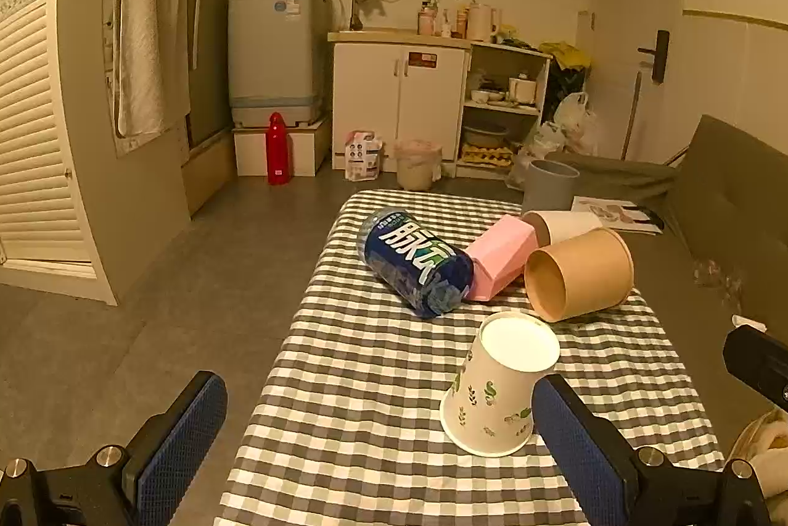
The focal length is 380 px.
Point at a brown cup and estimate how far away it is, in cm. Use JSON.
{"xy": [585, 273], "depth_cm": 30.8}
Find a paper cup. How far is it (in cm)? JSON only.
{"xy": [486, 410], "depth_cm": 21.3}
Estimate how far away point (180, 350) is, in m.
0.934
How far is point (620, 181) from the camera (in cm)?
112.6
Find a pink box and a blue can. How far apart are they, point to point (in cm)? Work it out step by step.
Pink box: at (500, 254), depth ~ 35.7 cm
Blue can: at (428, 271), depth ~ 31.2 cm
Offset in the image plane ~ 7.9 cm
Depth offset = 35.7 - 31.2 = 4.5 cm
Straight-line distance = sqrt(offset in the image plane**2 + depth offset**2) = sqrt(7.9**2 + 4.5**2) = 9.1 cm
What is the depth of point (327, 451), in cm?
23.0
